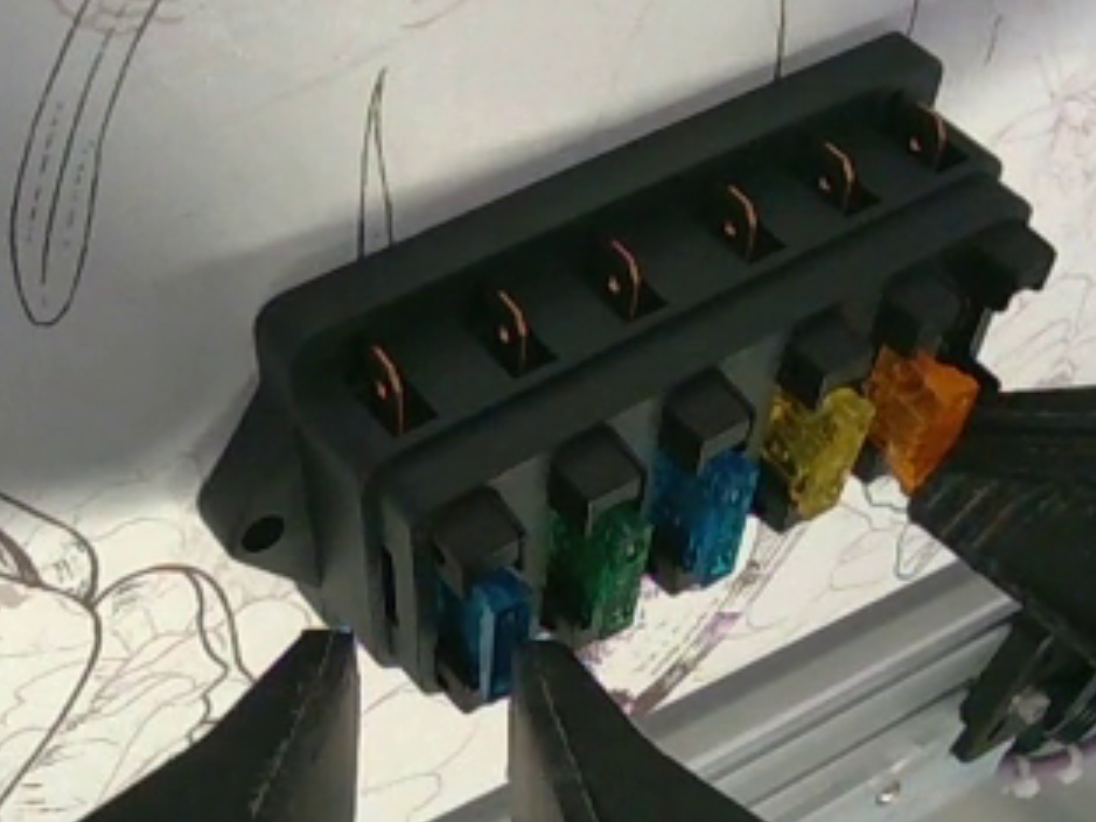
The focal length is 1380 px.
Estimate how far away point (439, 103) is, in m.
0.139
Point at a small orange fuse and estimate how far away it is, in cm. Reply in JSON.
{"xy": [922, 400], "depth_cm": 16.0}
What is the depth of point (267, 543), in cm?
15.9
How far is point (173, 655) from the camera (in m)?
0.176
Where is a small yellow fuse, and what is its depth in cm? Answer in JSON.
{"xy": [814, 445], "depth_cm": 16.0}
